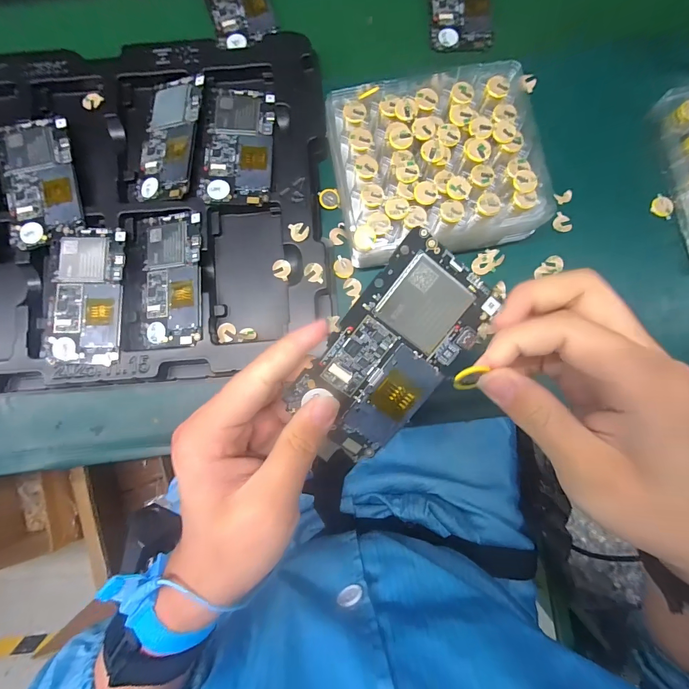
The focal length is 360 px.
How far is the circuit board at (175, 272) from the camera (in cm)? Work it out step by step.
Edges: (171, 214), (170, 346)
Actual span ~ 12.2 cm
Span in pixels = sqrt((171 - 170)**2 + (346 - 214)**2) = 132 px
Depth = focal length * actual span / span in pixels = 360 * 12.2 / 132 = 33.3 cm
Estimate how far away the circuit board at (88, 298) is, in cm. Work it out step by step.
Edges: (87, 229), (79, 364)
Actual span ~ 12.6 cm
Span in pixels = sqrt((87 - 79)**2 + (364 - 229)**2) = 135 px
Depth = focal length * actual span / span in pixels = 360 * 12.6 / 135 = 33.6 cm
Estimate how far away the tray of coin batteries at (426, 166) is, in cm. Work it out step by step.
Edges: (336, 183), (543, 148)
Actual span ~ 19.3 cm
Span in pixels = sqrt((543 - 336)**2 + (183 - 148)**2) = 210 px
Depth = focal length * actual span / span in pixels = 360 * 19.3 / 210 = 33.1 cm
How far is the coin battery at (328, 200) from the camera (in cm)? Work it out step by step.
Edges: (329, 188), (329, 210)
Actual span ~ 2.2 cm
Span in pixels = 210 - 188 = 22 px
Depth = focal length * actual span / span in pixels = 360 * 2.2 / 22 = 36.0 cm
